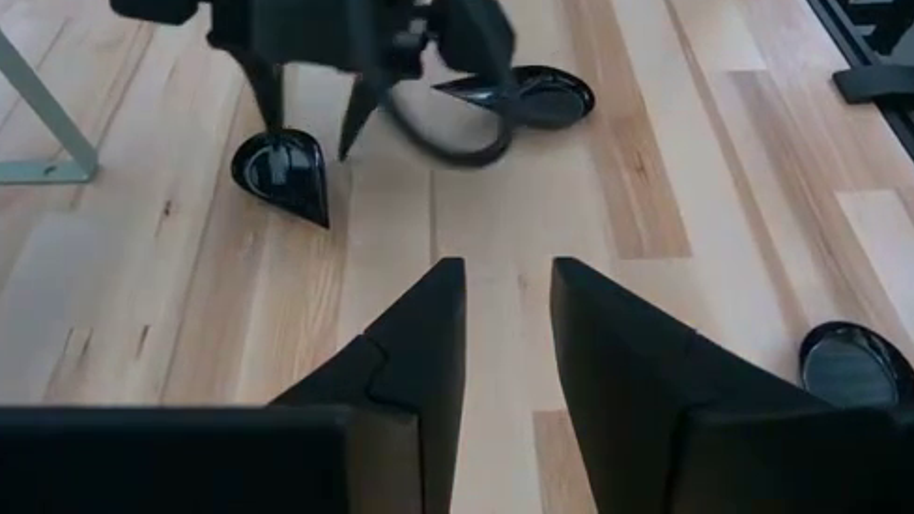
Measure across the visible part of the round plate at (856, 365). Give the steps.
Real span ≈ 4.5 cm
Edges: (798, 363), (910, 366)
Span in the image = √((910 − 798)² + (366 − 363)²) = 112 px
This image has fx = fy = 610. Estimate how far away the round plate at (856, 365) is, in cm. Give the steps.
Depth = focal length × real span ÷ span in the image = 610 × 4.5 ÷ 112 = 24.5 cm
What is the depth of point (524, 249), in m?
0.31
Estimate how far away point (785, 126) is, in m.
0.36
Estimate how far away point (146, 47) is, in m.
0.42
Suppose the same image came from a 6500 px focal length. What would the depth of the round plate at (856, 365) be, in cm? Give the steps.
Depth = focal length × real span ÷ span in the image = 6500 × 4.5 ÷ 112 = 261.2 cm
